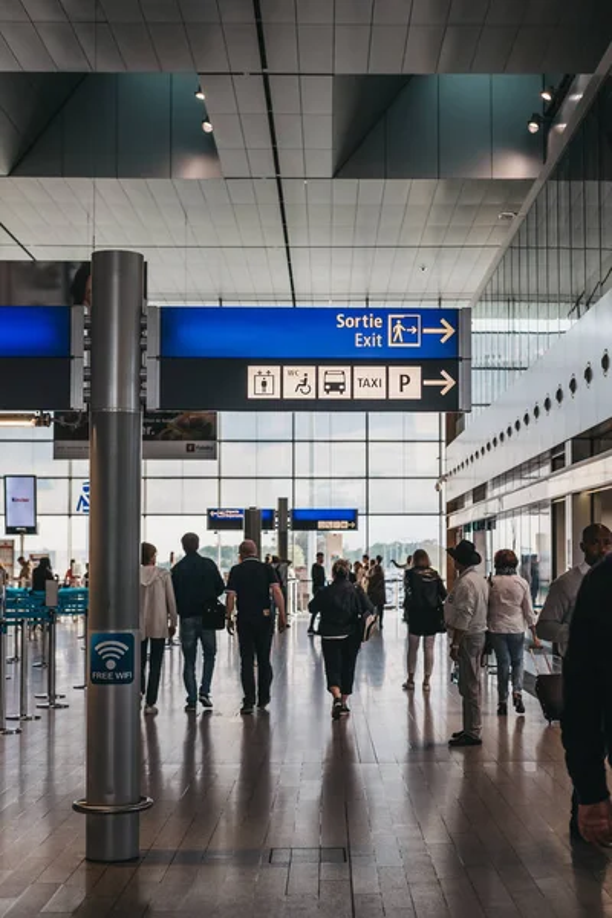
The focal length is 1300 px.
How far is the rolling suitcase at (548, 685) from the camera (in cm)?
674.6
